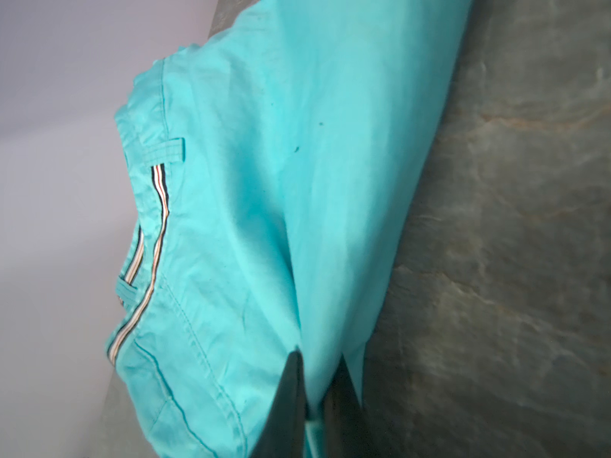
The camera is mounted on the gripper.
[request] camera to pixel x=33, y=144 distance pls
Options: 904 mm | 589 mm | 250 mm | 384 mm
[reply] 250 mm
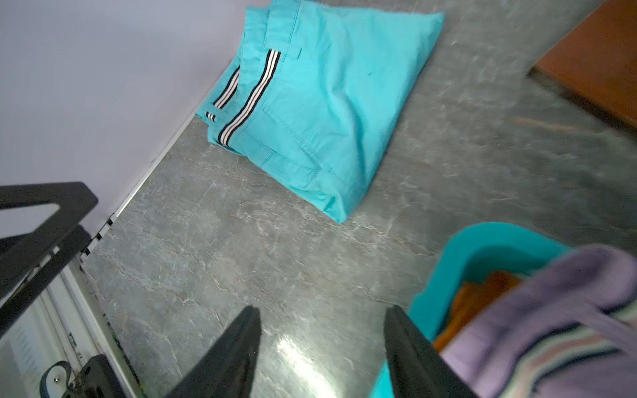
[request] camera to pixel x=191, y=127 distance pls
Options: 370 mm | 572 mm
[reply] 370 mm
